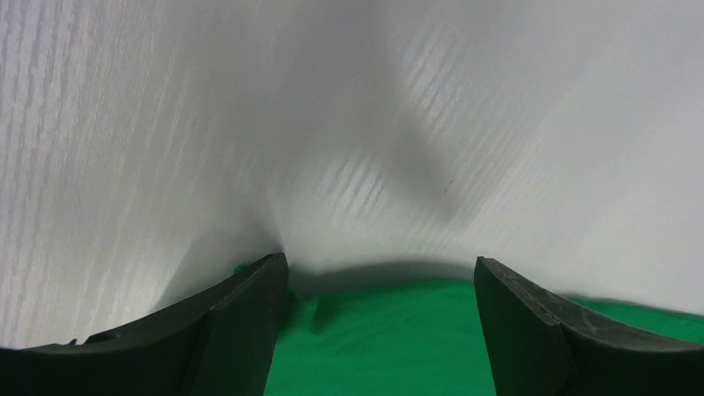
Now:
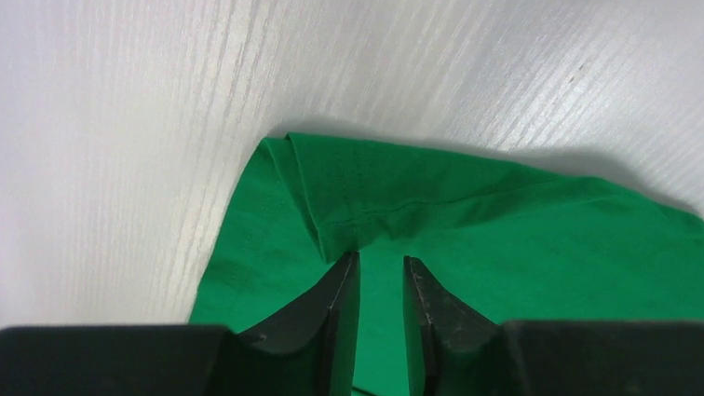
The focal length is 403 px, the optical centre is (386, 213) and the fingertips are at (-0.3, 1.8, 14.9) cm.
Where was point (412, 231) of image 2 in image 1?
[322, 326]
